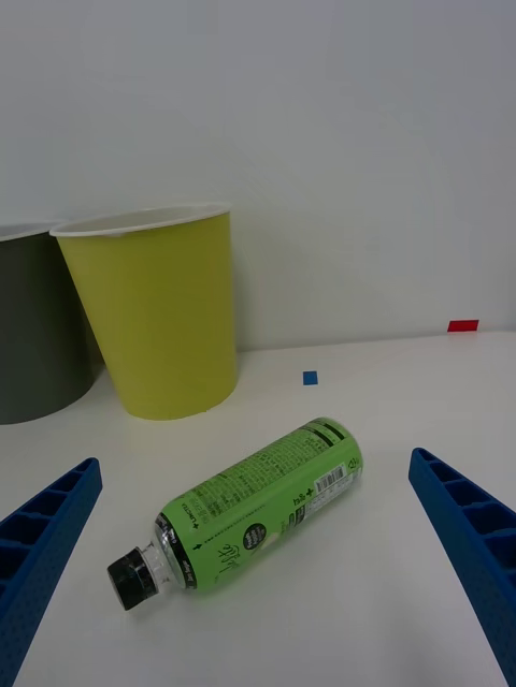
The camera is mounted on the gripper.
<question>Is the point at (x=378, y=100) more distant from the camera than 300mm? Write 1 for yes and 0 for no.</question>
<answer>1</answer>
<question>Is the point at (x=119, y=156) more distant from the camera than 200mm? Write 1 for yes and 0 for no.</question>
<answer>1</answer>
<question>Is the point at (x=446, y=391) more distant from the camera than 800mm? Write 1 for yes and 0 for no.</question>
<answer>0</answer>
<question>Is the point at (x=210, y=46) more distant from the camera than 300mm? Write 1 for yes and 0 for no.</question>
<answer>1</answer>
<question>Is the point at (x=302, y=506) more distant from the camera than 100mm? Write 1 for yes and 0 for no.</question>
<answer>1</answer>
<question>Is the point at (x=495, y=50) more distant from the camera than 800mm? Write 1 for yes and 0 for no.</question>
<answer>0</answer>
